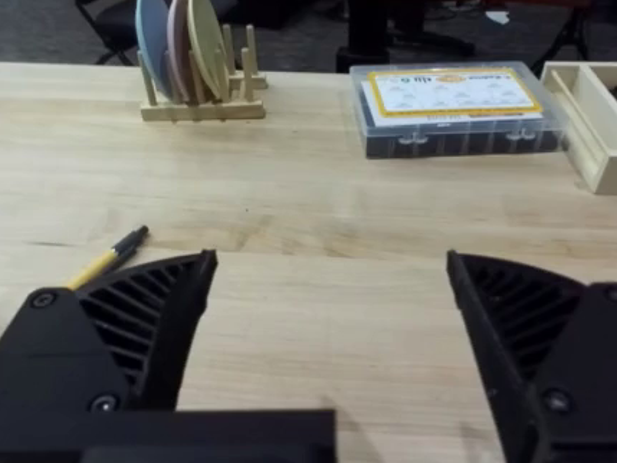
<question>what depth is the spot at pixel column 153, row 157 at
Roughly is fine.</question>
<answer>approx. 507 mm</answer>
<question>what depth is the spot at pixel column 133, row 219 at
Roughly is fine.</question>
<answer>approx. 441 mm</answer>
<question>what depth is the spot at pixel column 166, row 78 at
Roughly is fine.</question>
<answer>approx. 522 mm</answer>
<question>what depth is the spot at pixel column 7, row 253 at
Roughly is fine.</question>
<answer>approx. 413 mm</answer>
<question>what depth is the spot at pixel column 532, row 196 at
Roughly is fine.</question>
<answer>approx. 454 mm</answer>
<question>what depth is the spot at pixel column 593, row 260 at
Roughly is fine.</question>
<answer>approx. 395 mm</answer>
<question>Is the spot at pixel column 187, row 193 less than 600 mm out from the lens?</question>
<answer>yep</answer>
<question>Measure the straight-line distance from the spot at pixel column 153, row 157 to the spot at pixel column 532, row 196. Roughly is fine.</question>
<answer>approx. 351 mm</answer>
